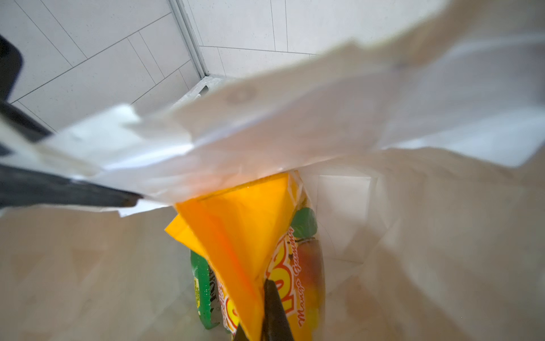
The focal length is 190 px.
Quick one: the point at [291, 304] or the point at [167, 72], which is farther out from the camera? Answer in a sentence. Of the point at [167, 72] and the point at [291, 304], the one with the larger depth is the point at [167, 72].
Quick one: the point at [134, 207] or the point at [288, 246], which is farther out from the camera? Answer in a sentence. Of the point at [288, 246] and the point at [134, 207], the one with the larger depth is the point at [288, 246].
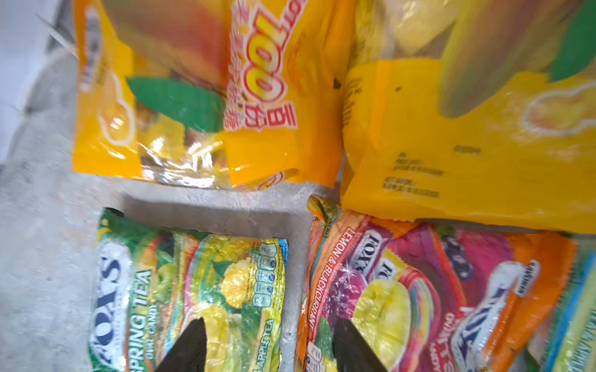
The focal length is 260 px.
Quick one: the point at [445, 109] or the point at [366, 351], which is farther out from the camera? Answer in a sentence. Of the point at [366, 351] and the point at [445, 109], the one with the larger depth is the point at [445, 109].
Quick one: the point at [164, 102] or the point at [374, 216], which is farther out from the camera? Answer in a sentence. Of the point at [374, 216] and the point at [164, 102], the one with the larger depth is the point at [374, 216].
